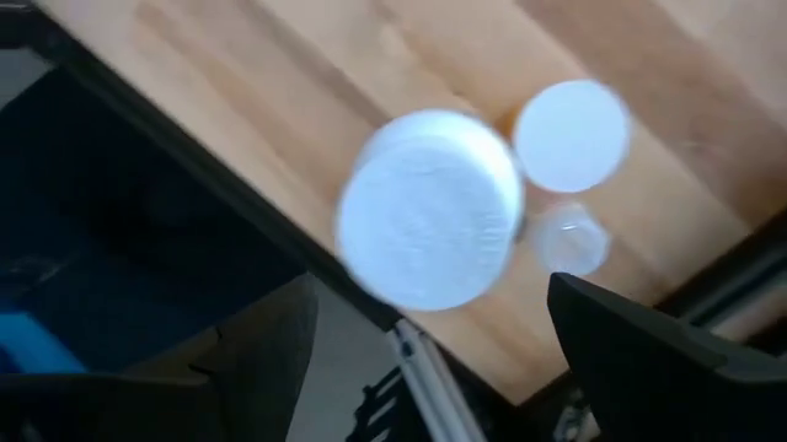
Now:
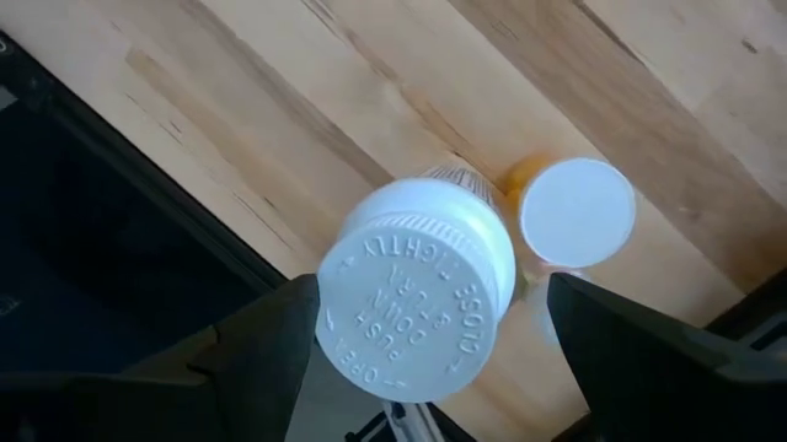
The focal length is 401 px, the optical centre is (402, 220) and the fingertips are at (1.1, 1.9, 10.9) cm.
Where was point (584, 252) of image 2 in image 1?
[580, 175]
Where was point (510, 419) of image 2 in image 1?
[514, 357]
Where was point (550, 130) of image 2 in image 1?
[550, 65]
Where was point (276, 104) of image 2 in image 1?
[280, 50]
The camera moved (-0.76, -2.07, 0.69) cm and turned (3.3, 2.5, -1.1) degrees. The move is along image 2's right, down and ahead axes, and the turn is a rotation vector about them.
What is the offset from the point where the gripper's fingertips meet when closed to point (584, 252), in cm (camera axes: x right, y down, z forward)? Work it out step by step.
In image 1: (580, 175)
Lens distortion: small
Corrected for the turn = (580, 175) rotated by (-3.3, -2.5, 1.1) degrees = (559, 202)
Parallax in y = 202 - 252 = -50 px
Pixels from centre = 202 - 220 = -18 px
Depth = (focal length * move down - pixels from centre * move ahead) / parallax = (401 * (-2.07) - (-18) * 0.69) / (-50) = (-830.07 - (-12.42)) / (-50) = -817.65 / (-50) = 16.4 cm
Right of the camera = (x - centre x) * depth / focal length = (584 - 402) * 16.4 / 401 = 7.4 cm
Down from the camera = (y - centre y) * depth / focal length = (252 - 220) * 16.4 / 401 = 1.3 cm
From the fingertips = (right, down, depth) - fingertips = (7.4, 1.3, 16.4) - (1.1, 1.9, 10.9) = (6.3, -0.6, 5.5) cm
Between the fingers? no
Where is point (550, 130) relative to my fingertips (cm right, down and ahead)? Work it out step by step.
In image 1: (550, 65)
Lens distortion: small
Corrected for the turn = (550, 65) rotated by (-3.3, -2.5, 1.1) degrees = (530, 96)
Parallax in y = 96 - 130 = -34 px
Pixels from centre = 96 - 220 = -124 px
Depth = (focal length * move down - pixels from centre * move ahead) / parallax = (401 * (-2.07) - (-124) * 0.69) / (-34) = (-830.07 - (-85.56)) / (-34) = -744.51 / (-34) = 21.9 cm
Right of the camera = (x - centre x) * depth / focal length = (550 - 402) * 21.9 / 401 = 8.1 cm
Down from the camera = (y - centre y) * depth / focal length = (130 - 220) * 21.9 / 401 = -4.9 cm
From the fingertips = (right, down, depth) - fingertips = (8.1, -4.9, 21.9) - (1.1, 1.9, 10.9) = (7.0, -6.8, 11.0) cm
Between the fingers? no
